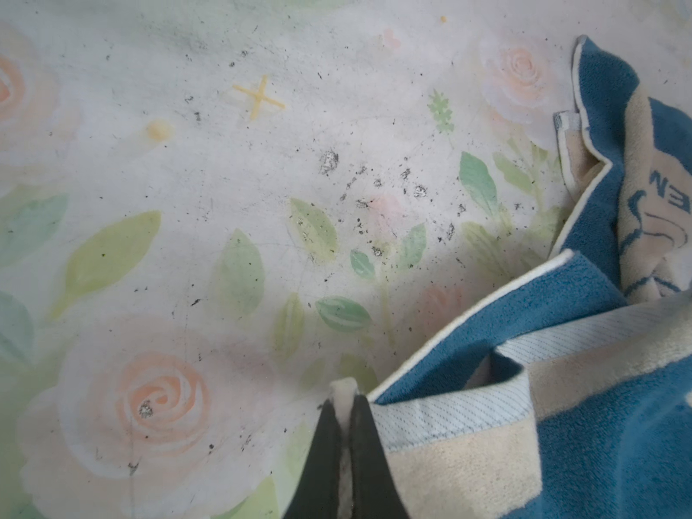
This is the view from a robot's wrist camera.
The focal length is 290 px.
**How far off is the surface at (407, 29) from whoever took this picture? Report lengths in centimetres. Tell me briefly.**
That's 23 centimeters.

**How far is the surface at (94, 458) from where the picture was taken? Report lengths in centimetres. Tell me briefly.**
Estimated at 14 centimeters.

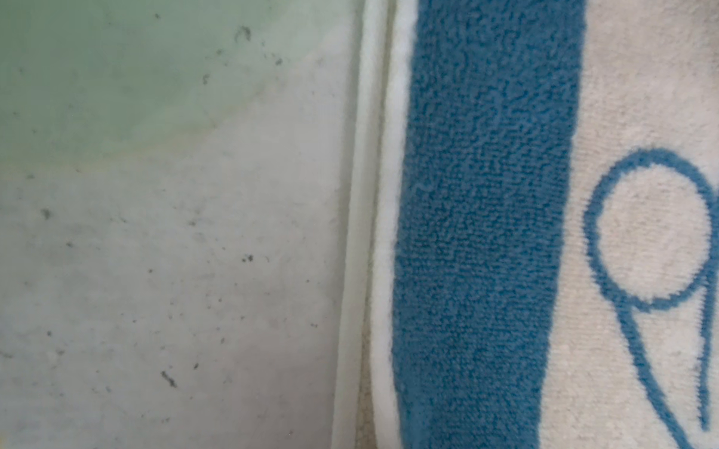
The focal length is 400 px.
**How far off is the surface at (104, 342) from whoever took this picture? Report lengths in centimetres. Tell me briefly.**
That's 10 centimeters.

**How far is the surface at (595, 203) from where the picture was taken? Report lengths in centimetres. Tell me briefly.**
Estimated at 10 centimeters.

